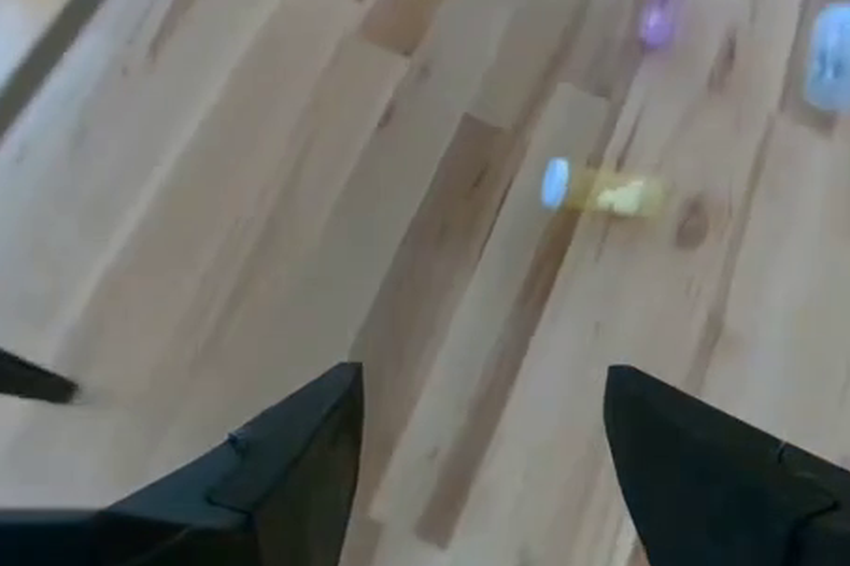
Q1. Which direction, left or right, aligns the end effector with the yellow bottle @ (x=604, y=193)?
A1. Right

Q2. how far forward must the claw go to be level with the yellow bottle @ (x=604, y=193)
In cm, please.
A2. 26.7cm

